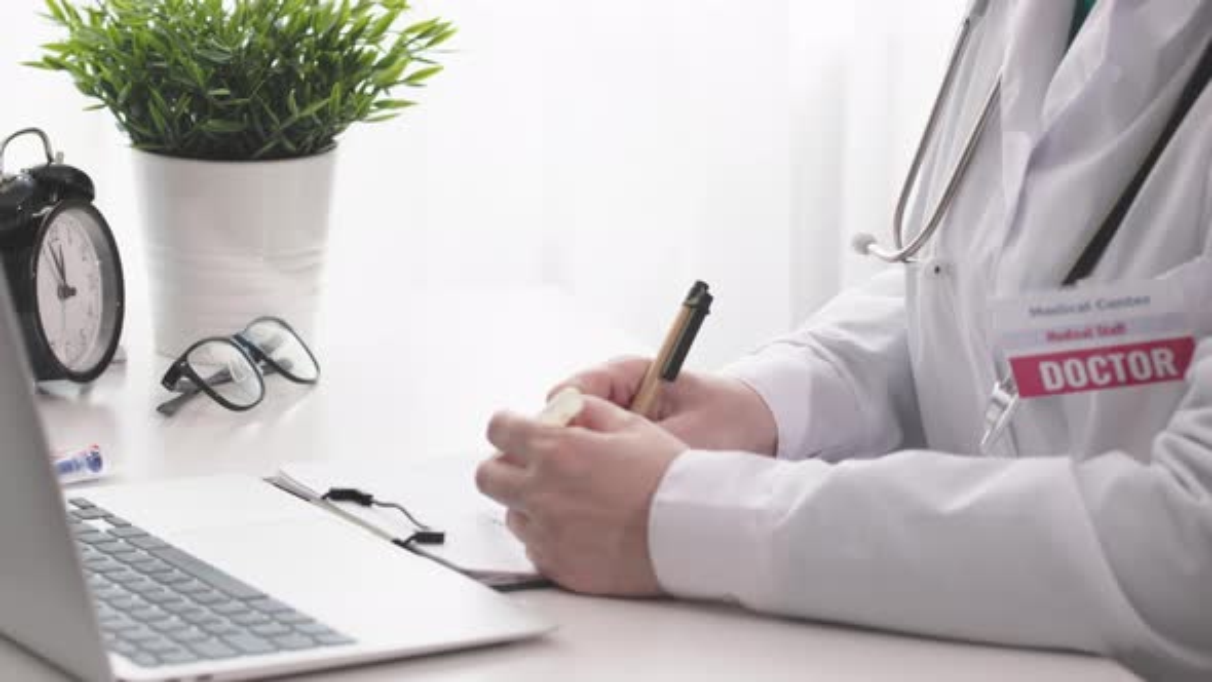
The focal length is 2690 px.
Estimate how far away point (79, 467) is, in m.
1.544
